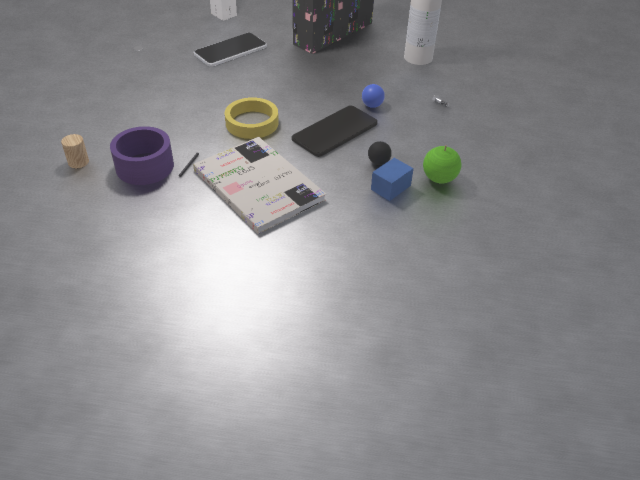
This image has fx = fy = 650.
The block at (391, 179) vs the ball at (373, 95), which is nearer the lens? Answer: Pretty sure it's the block.
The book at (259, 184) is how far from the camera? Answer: The book at (259, 184) sits about 40.7 in away.
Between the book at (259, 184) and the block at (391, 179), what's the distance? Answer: Close to 8.2 in.
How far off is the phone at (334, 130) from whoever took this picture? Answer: The phone at (334, 130) sits about 45.4 in away.
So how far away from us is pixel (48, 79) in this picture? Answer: That's 50.0 in.
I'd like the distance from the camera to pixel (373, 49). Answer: Pixel (373, 49) sits about 54.5 in away.
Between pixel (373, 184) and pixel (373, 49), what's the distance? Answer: Somewhere around 18.5 in.
